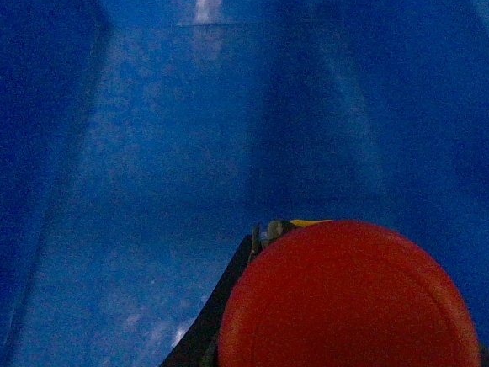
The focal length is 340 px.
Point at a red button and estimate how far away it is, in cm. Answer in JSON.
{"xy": [350, 300], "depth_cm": 6.0}
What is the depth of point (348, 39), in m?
0.413
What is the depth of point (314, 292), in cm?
6.0
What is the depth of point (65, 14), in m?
0.351
